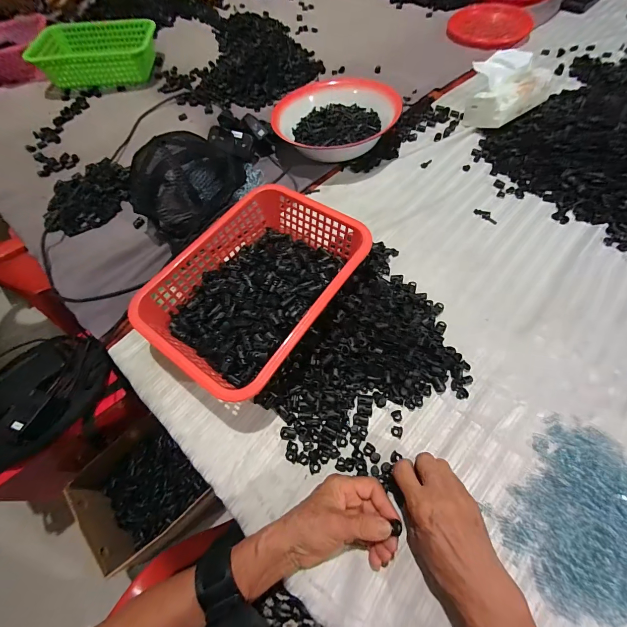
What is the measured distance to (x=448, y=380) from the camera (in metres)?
0.42

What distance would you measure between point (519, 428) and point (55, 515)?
3.354ft

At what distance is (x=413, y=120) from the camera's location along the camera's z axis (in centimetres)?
69.9

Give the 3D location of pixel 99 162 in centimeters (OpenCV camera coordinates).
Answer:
(-46.1, -32.5, 68.6)

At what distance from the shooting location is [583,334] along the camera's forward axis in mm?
447

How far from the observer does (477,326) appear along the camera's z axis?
46.1 centimetres

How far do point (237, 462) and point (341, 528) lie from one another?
0.494 feet

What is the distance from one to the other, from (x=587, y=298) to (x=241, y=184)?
60.7 cm

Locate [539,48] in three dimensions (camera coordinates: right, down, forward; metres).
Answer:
(0.599, -0.703, 0.845)

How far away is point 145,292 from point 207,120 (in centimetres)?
54.8

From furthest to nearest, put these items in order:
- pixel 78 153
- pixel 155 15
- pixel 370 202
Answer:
pixel 155 15, pixel 78 153, pixel 370 202

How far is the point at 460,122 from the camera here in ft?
2.26

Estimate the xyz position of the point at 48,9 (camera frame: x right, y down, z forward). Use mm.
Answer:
(-874, -1005, 1052)

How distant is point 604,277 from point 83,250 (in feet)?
2.78

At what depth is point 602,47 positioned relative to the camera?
0.81 meters

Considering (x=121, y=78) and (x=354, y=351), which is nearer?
(x=354, y=351)

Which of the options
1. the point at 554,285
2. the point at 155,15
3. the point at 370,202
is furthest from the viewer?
the point at 155,15

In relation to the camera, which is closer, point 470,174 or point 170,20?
point 470,174

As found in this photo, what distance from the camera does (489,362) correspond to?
0.43m

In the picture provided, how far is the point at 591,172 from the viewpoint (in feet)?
1.81

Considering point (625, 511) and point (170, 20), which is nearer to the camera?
point (625, 511)

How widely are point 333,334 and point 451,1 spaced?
120.7 cm

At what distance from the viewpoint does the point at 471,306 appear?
1.567 ft
